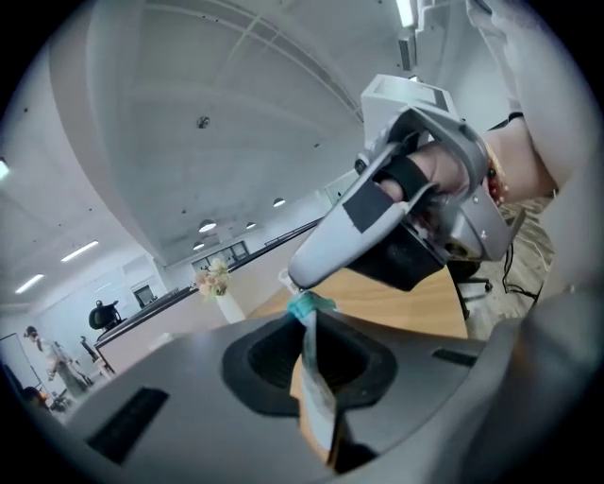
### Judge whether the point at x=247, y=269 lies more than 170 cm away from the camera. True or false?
false

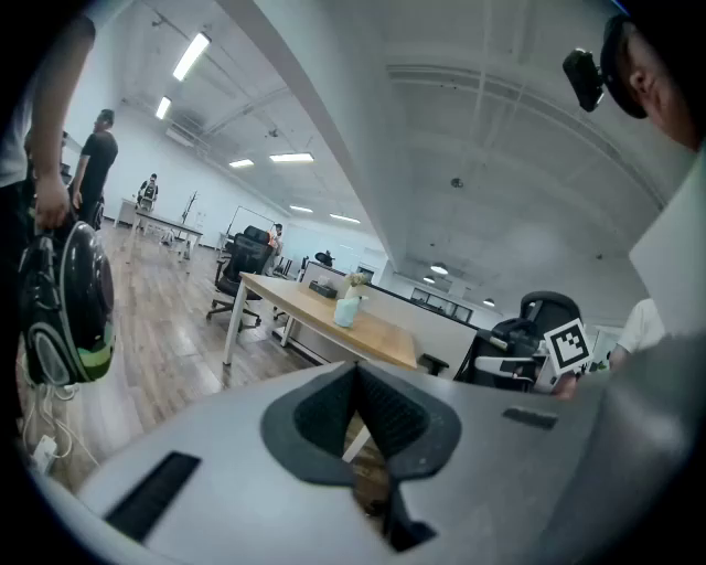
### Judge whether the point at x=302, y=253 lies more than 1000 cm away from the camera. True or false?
false

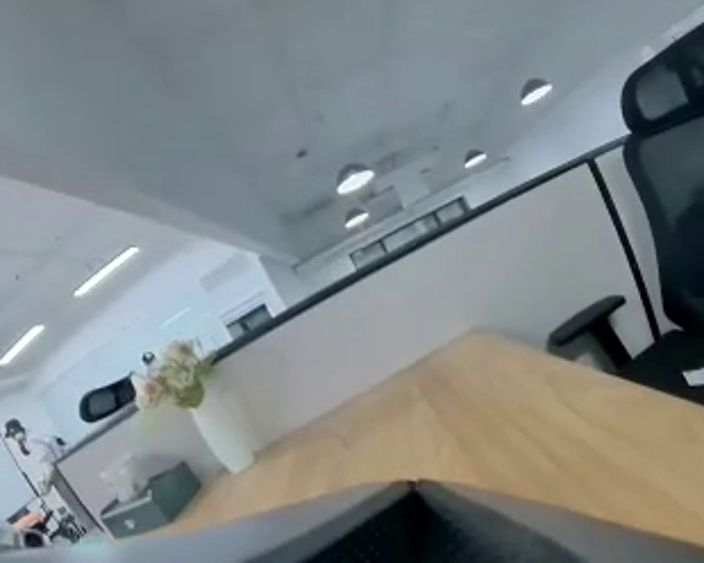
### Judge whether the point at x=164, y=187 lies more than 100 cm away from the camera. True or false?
true

